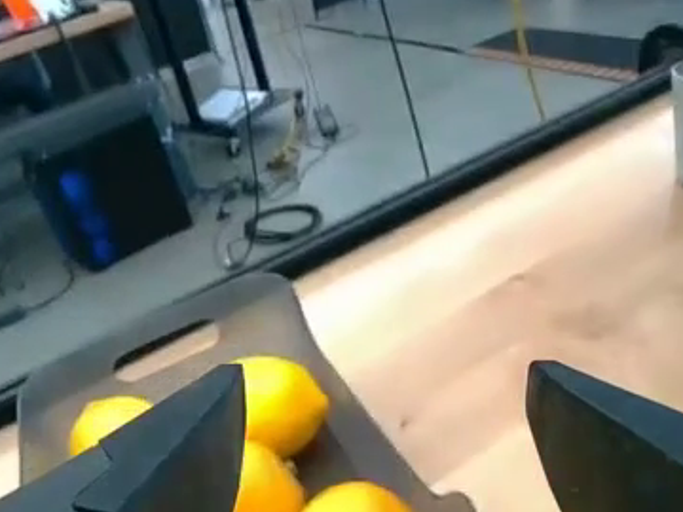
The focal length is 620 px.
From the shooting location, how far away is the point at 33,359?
6.696 feet

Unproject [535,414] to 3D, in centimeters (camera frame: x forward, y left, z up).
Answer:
(10.2, -3.2, -2.7)

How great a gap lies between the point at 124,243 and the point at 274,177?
78.1cm

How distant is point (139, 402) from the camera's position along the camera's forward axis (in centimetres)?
30.0

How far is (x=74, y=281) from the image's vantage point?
2.47 meters

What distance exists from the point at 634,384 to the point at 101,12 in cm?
265.6

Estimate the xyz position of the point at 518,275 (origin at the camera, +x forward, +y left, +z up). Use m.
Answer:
(0.414, -0.118, -0.014)

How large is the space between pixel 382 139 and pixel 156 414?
3122mm

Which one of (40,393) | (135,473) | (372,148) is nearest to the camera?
(135,473)

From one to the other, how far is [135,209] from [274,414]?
8.367 ft

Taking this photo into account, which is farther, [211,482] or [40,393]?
[40,393]

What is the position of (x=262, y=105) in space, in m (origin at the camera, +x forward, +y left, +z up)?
(3.529, 0.450, 0.853)

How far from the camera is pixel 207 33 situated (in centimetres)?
378.3

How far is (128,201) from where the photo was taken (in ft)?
8.67

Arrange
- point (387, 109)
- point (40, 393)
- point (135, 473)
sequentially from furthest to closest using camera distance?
point (387, 109) → point (40, 393) → point (135, 473)

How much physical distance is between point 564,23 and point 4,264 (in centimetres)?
352.4

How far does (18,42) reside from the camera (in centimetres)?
229.4

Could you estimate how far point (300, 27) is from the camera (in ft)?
16.44

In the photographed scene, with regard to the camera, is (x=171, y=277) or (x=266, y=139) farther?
(x=266, y=139)

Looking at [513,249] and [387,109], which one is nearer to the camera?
[513,249]

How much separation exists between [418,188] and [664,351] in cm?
24.3

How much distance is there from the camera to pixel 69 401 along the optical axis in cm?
30.4

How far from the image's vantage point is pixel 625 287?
0.38 meters
